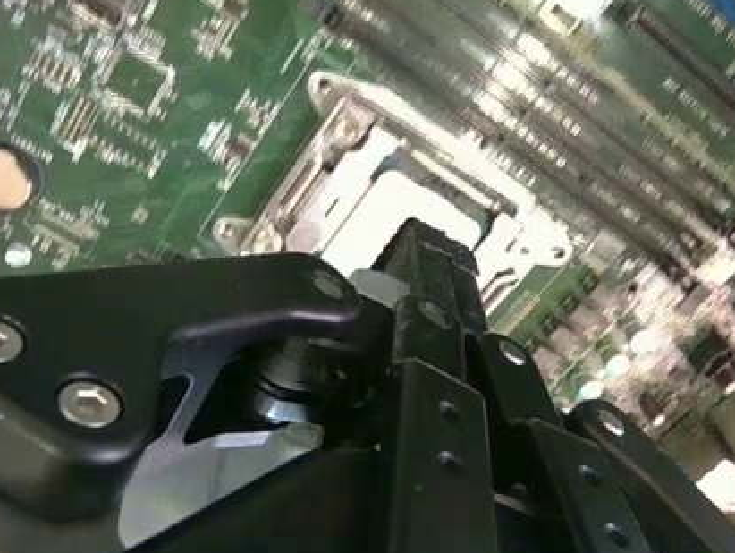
The camera is separated from the spot at pixel (684, 389) by 0.270 m.
The spot at pixel (170, 11) lies at roughly 0.205 m from the camera.
The estimated distance from the spot at pixel (730, 138) to the spot at pixel (499, 151) is 0.074 m.
Between the spot at pixel (499, 151) and the spot at pixel (605, 539), the nearer to the camera turns out to be the spot at pixel (605, 539).
As the crow flies, the spot at pixel (464, 430) to the spot at pixel (605, 539) is 0.022 m.
Of the spot at pixel (251, 305) and the spot at pixel (730, 138), the one with the larger depth is the spot at pixel (730, 138).
The spot at pixel (464, 430) lies at roughly 0.093 m from the camera.
The distance separating the spot at pixel (684, 389) and the spot at pixel (251, 305) is roughly 0.222 m.
